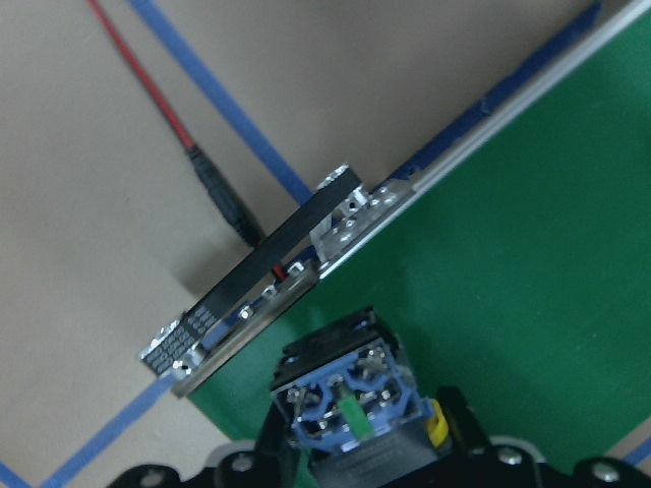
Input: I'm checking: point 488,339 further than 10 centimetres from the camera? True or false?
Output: true
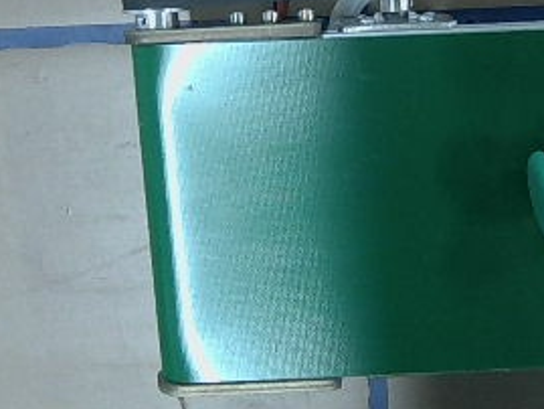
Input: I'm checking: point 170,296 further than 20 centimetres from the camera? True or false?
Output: true
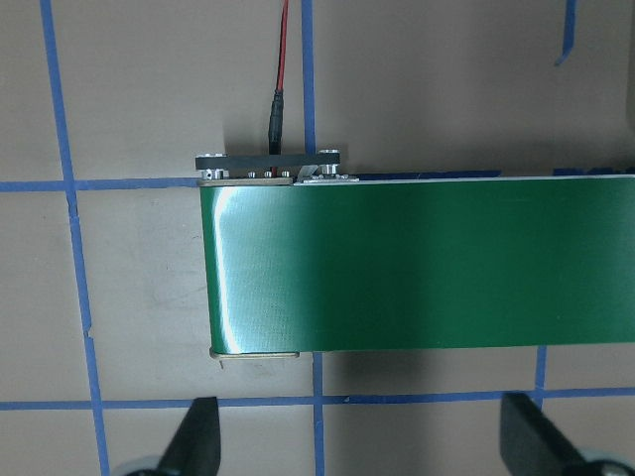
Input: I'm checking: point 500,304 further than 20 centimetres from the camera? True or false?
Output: true
